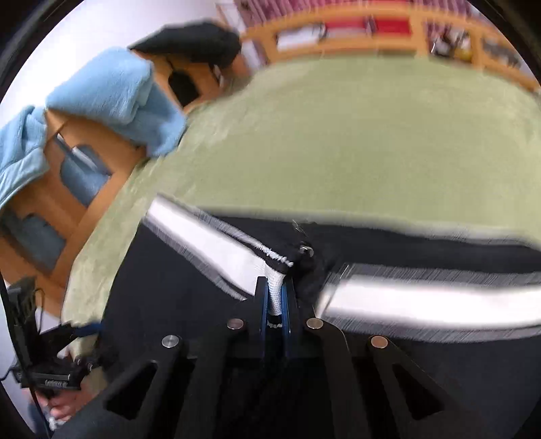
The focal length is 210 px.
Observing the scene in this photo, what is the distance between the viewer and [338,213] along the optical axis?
195 mm

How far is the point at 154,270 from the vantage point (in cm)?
20.7

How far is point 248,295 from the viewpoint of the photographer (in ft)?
0.475

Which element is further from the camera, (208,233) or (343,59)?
(343,59)

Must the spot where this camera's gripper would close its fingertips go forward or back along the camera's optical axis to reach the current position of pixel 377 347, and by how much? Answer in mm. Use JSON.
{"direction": "back", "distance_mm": 65}

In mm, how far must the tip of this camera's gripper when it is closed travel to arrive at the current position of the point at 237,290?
37

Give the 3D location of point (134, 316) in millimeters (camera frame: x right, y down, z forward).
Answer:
(-162, 98, 186)

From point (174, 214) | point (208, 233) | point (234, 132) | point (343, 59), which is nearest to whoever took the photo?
point (208, 233)

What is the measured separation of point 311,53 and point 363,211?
86.9cm

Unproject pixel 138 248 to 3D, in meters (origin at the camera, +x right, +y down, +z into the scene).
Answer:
(-0.188, 0.024, 0.243)

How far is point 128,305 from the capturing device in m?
0.199

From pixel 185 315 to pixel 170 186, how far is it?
28.8 centimetres

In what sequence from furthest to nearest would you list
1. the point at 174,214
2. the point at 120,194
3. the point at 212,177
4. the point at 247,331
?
the point at 120,194 > the point at 212,177 > the point at 174,214 > the point at 247,331

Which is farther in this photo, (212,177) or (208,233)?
(212,177)

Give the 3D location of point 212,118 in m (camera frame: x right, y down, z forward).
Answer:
(-0.193, -0.347, 0.556)

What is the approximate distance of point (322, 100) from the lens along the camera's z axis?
0.374 m

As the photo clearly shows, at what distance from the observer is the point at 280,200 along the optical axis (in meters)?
0.234

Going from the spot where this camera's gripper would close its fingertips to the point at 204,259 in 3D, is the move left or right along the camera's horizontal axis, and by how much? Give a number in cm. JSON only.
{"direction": "left", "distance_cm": 6.4}

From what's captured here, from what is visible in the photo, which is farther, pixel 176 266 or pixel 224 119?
pixel 224 119

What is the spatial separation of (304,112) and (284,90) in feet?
0.724

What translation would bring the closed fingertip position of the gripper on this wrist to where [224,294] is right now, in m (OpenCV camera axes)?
(-0.041, 0.014, 0.028)

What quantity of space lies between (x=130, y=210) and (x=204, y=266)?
0.340m

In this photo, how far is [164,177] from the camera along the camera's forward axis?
0.407m

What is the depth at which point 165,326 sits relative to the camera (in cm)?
16.4

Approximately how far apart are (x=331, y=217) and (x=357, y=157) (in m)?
0.101

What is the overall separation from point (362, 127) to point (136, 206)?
0.461 m

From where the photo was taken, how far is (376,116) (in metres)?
0.281
